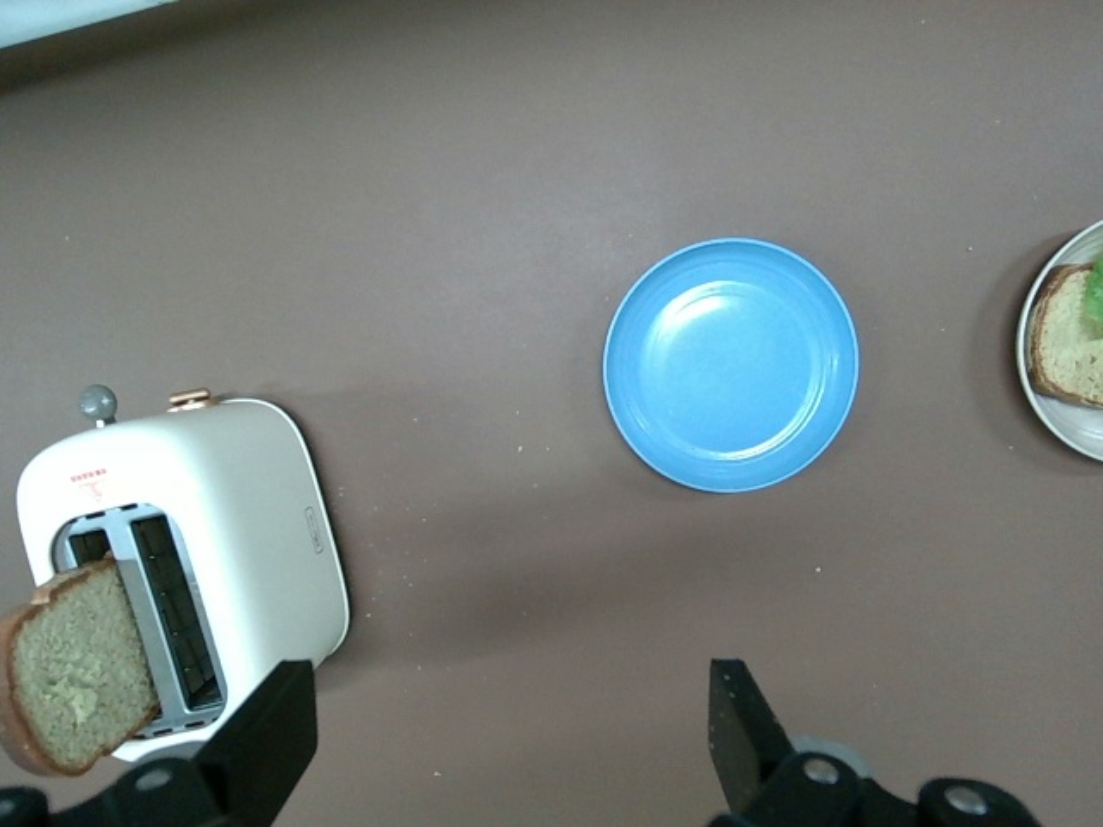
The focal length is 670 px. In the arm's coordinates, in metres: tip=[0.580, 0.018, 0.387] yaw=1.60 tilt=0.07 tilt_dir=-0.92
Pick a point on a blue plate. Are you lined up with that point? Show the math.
Blue plate: pixel (733, 343)
Spot straight below the gripper: (573, 432)
Offset right in the picture ≈ 0.128 m
Offset up in the picture ≈ 0.071 m
Picture right, in the arm's axes = (cos(yaw), sin(yaw)) = (cos(1.60), sin(1.60)) = (-0.029, 1.000)
Picture up, in the arm's axes = (-sin(yaw), cos(yaw)) = (-1.000, -0.029)
Move = offset right · picture right + offset up · picture up = 0.128 · (-0.029, 1.000) + 0.071 · (-1.000, -0.029) = (-0.075, 0.126) m
Goal = tip + move = (0.580, 0.018) + (-0.075, 0.126) = (0.505, 0.144) m
Length of the move = √((-0.075)² + 0.126²) = 0.147 m
Lined up (within 0.02 m)? 0.147 ≥ 0.02, so no
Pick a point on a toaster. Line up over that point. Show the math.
Toaster: pixel (200, 495)
Spot straight below the gripper: (573, 432)
Offset right in the picture ≈ -0.226 m
Offset up in the picture ≈ -0.011 m
Picture right, in the arm's axes = (cos(yaw), sin(yaw)) = (cos(1.60), sin(1.60)) = (-0.029, 1.000)
Picture up, in the arm's axes = (-sin(yaw), cos(yaw)) = (-1.000, -0.029)
Move = offset right · picture right + offset up · picture up = -0.226 · (-0.029, 1.000) + (-0.011) · (-1.000, -0.029) = (0.018, -0.226) m
Goal = tip + move = (0.580, 0.018) + (0.018, -0.226) = (0.598, -0.208) m
Length of the move = √(0.018² + (-0.226)²) = 0.227 m
Lined up already (within 0.02 m)? 0.227 ≥ 0.02, so no
